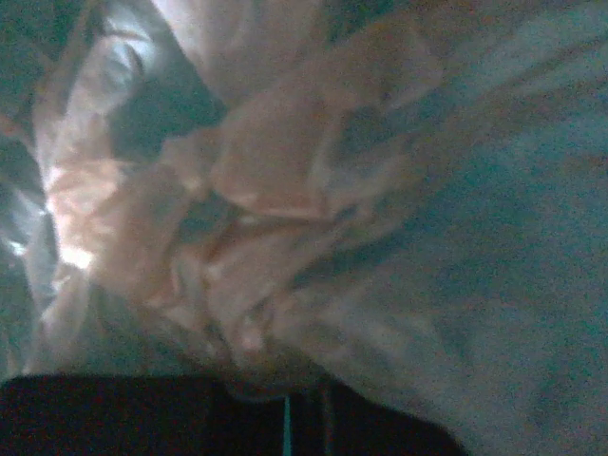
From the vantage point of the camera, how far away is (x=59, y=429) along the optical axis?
2.9cm

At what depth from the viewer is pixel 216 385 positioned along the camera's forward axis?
3.1cm

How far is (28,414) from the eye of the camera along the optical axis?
30mm

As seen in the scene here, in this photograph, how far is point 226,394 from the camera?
0.035 m

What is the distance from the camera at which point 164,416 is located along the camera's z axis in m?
0.030

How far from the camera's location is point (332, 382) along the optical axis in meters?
0.032

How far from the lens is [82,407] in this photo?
30 millimetres
